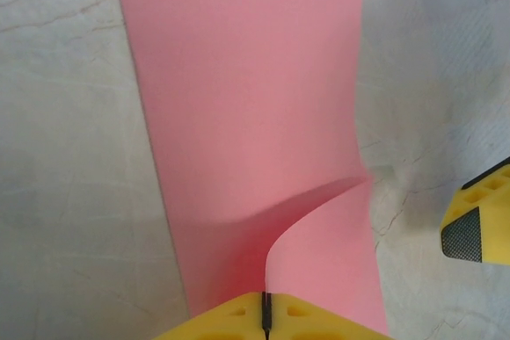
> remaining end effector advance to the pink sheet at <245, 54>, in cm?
Around 5.4 centimeters forward.
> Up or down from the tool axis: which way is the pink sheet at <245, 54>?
It's up in the gripper's frame.
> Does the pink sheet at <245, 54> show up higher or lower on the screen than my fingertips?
The pink sheet at <245, 54> is higher in the 2D image.
